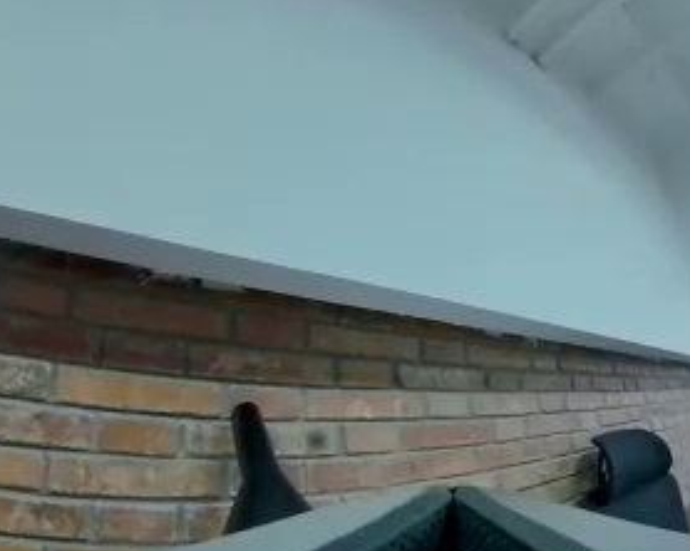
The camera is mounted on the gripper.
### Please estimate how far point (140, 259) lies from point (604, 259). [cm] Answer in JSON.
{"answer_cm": 126.7}

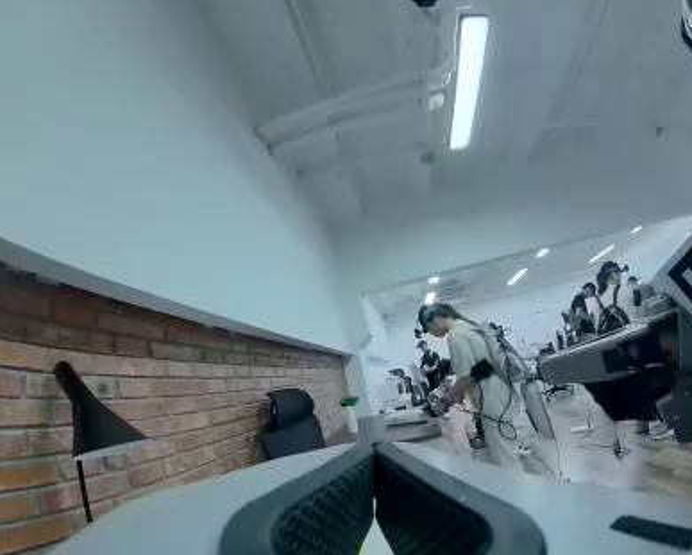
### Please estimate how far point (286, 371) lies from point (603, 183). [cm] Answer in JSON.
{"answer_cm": 458.4}

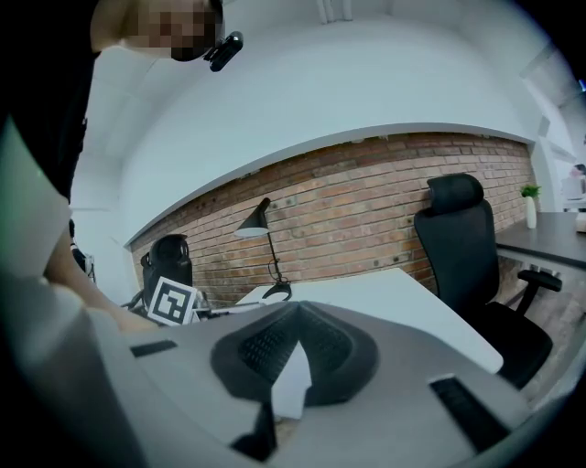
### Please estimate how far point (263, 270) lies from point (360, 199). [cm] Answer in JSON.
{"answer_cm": 69.1}

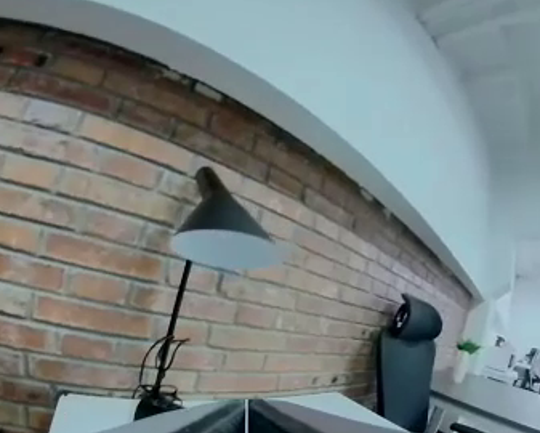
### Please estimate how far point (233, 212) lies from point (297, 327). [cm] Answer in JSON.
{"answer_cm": 49.5}

